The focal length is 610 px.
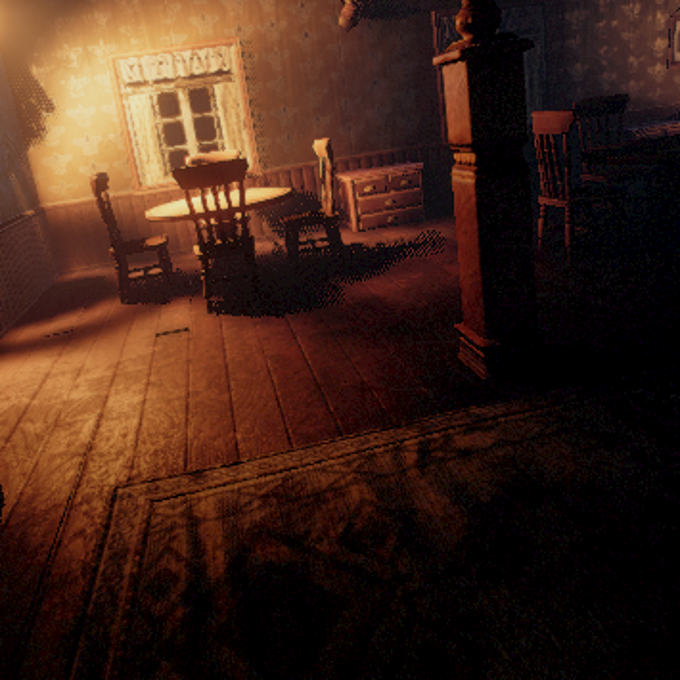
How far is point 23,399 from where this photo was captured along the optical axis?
150 inches

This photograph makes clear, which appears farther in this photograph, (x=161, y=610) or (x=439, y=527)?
(x=439, y=527)

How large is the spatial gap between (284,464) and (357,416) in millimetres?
518

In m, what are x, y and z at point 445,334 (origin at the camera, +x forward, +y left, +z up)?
(3.95, -0.66, 0.05)

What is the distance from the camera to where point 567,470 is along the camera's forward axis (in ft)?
7.93

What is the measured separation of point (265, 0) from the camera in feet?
22.7

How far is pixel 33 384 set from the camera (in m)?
4.04

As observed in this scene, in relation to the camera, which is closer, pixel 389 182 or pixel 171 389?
pixel 171 389

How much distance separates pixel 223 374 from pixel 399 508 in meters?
1.78

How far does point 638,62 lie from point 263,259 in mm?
5889

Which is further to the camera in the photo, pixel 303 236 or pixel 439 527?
pixel 303 236

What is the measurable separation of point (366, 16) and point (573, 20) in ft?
9.17

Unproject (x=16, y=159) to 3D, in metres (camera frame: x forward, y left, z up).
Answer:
(6.43, 3.58, 1.99)

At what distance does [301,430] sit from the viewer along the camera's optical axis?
119 inches

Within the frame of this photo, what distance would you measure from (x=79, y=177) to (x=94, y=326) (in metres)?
2.93

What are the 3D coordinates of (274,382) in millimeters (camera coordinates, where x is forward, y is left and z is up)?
(3588, 387, -233)

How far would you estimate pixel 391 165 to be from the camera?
25.2ft

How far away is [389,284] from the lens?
515cm

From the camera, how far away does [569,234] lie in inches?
193

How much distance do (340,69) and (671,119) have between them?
188 inches

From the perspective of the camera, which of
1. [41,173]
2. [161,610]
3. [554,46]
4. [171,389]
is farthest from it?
[554,46]

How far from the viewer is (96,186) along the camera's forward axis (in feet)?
17.2

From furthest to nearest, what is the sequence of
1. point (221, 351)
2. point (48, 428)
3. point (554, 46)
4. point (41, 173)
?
point (554, 46) → point (41, 173) → point (221, 351) → point (48, 428)
